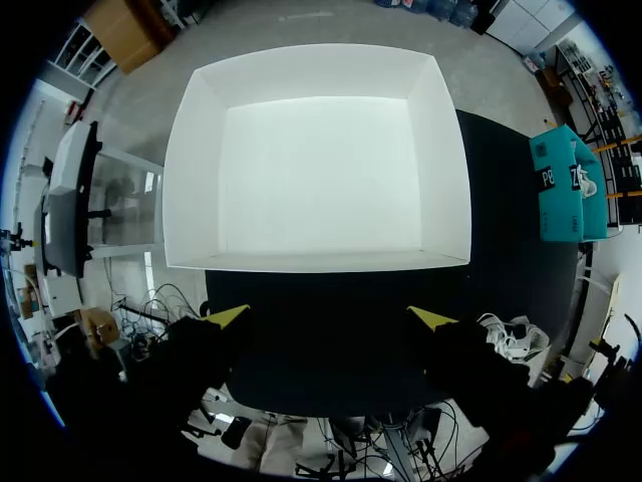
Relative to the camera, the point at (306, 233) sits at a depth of 347mm.
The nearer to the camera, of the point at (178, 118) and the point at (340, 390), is the point at (178, 118).
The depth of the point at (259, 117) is 346mm.
